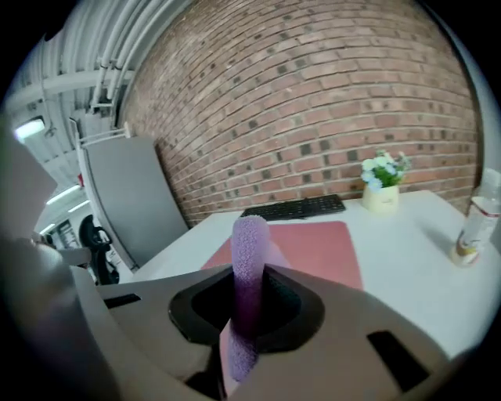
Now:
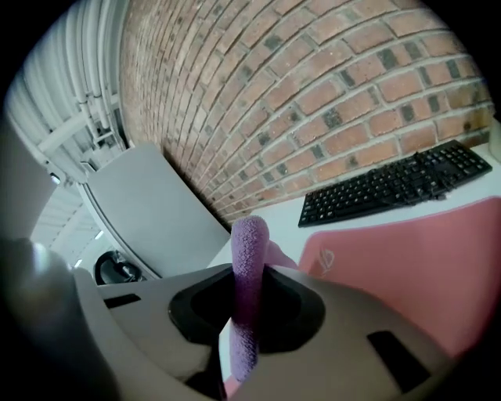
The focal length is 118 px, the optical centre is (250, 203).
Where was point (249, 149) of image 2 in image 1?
[221, 175]
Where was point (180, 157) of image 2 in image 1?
[169, 158]
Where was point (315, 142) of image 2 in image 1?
[256, 183]
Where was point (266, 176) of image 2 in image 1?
[227, 193]
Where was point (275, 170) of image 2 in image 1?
[233, 191]
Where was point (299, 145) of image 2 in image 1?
[248, 182]
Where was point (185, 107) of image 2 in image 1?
[189, 129]
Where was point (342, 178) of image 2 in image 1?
[266, 204]
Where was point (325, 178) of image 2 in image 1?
[257, 202]
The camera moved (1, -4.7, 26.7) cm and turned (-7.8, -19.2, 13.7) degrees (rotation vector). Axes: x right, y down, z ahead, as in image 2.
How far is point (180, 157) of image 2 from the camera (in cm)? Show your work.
Match in image 1: (169, 158)
Lens distortion: too large to triangulate
Estimated depth ≈ 66.3 cm
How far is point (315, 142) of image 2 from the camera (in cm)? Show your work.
Match in image 1: (256, 183)
Lens distortion: too large to triangulate
Estimated depth ≈ 26.0 cm
